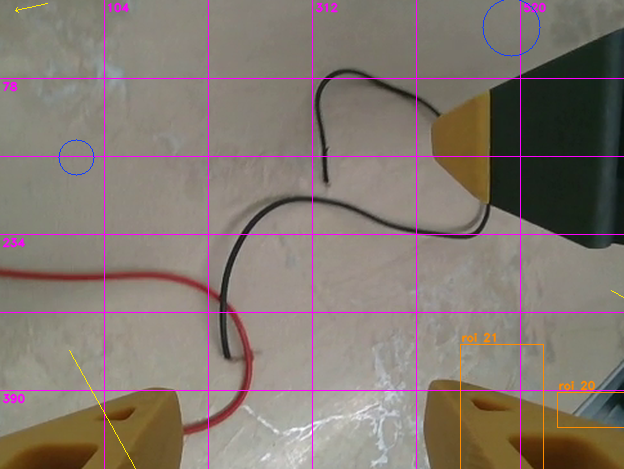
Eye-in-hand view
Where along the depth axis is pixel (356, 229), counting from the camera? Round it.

11in

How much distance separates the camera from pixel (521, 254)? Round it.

14in

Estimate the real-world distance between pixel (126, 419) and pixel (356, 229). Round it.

9in

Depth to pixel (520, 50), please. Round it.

15in

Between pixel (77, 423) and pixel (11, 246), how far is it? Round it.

7in

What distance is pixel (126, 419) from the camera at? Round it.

3in

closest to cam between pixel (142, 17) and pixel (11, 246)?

pixel (11, 246)

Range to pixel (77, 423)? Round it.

3in

